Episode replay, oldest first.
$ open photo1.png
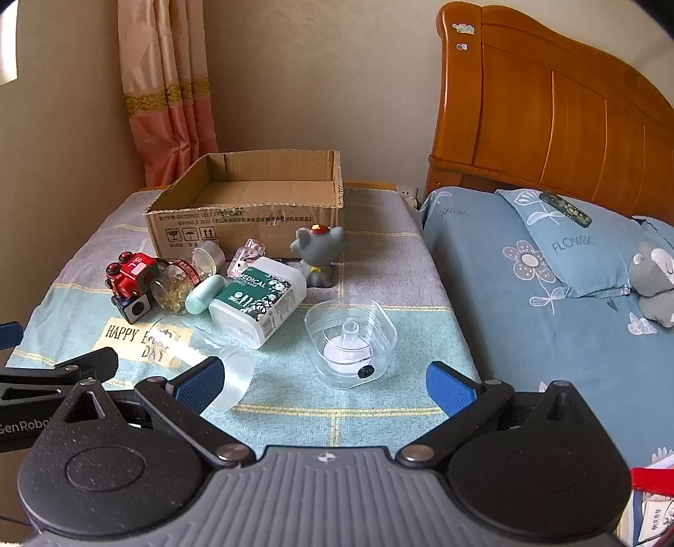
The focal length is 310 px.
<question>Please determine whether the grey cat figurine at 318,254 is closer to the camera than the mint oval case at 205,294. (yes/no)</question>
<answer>no</answer>
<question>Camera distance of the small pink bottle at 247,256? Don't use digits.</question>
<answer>thirty-five centimetres</answer>
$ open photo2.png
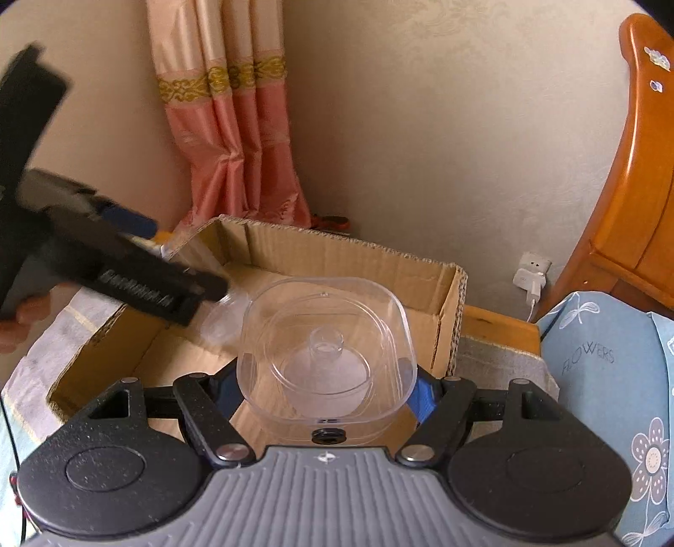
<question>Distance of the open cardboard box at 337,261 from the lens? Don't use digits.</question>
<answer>twenty-nine centimetres</answer>
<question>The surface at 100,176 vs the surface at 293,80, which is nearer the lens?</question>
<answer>the surface at 100,176</answer>
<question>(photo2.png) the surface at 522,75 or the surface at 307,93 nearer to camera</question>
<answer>the surface at 522,75</answer>
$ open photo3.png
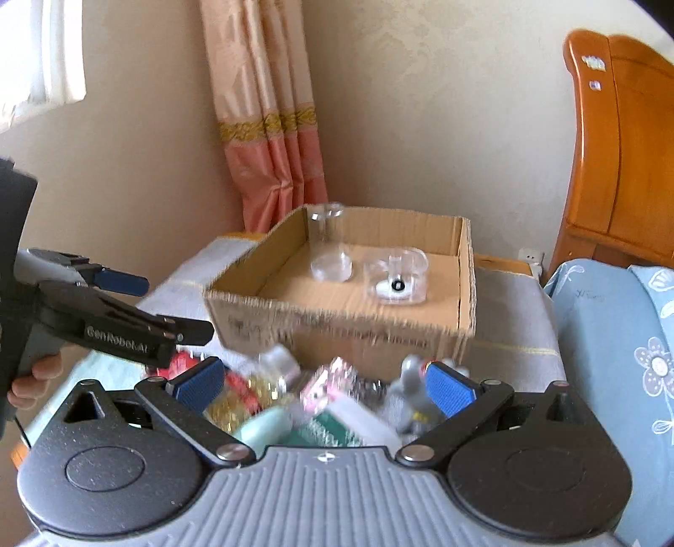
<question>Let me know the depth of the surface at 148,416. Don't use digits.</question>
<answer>eight centimetres</answer>
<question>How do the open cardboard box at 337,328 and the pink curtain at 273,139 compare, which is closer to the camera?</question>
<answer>the open cardboard box</answer>
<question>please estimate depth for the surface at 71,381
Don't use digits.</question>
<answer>twenty-nine centimetres</answer>
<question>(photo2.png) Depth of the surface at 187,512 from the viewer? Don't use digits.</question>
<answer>four centimetres</answer>
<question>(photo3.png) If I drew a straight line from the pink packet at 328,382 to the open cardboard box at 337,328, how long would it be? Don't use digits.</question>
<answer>five centimetres</answer>
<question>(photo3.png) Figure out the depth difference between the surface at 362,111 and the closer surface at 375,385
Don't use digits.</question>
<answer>fifty-seven centimetres</answer>
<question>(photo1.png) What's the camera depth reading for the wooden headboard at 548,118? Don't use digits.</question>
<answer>sixty-seven centimetres</answer>
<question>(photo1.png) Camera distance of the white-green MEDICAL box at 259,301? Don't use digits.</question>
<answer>twenty-nine centimetres</answer>
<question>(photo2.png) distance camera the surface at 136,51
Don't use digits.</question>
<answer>thirty-nine centimetres</answer>
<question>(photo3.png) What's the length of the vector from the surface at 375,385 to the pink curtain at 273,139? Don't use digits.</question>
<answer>sixty-one centimetres</answer>
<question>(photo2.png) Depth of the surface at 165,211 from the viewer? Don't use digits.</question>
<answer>sixty-six centimetres</answer>
